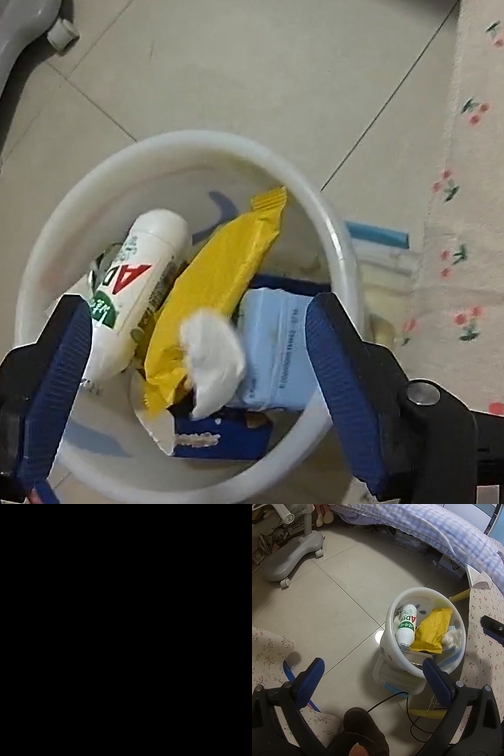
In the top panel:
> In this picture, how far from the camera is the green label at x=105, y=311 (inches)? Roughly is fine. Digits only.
10
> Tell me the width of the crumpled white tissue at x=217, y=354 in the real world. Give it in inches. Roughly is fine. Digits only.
1
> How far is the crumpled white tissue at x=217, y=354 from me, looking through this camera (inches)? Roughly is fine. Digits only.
7
